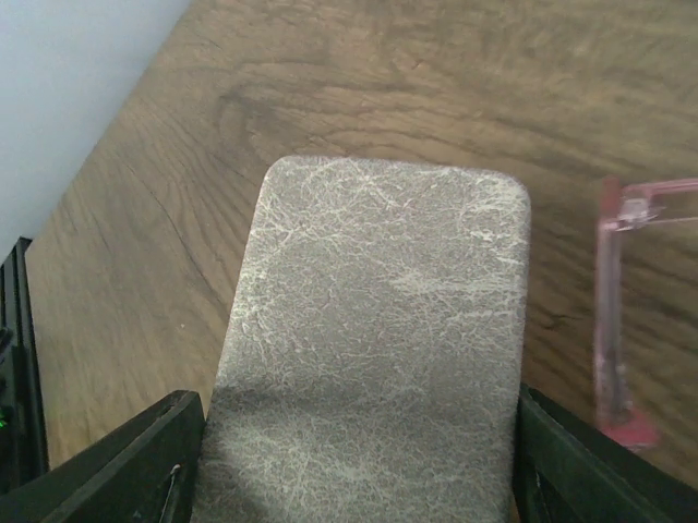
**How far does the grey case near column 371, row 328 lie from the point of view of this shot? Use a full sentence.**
In this image, the depth of the grey case near column 371, row 328 is roughly 0.091 m.

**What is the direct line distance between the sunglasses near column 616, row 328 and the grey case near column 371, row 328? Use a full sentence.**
The sunglasses near column 616, row 328 and the grey case near column 371, row 328 sit about 0.086 m from each other.

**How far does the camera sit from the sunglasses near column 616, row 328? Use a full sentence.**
The sunglasses near column 616, row 328 appear at a camera distance of 0.128 m.

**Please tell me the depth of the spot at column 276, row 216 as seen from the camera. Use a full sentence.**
From where the picture was taken, the spot at column 276, row 216 is about 0.103 m away.

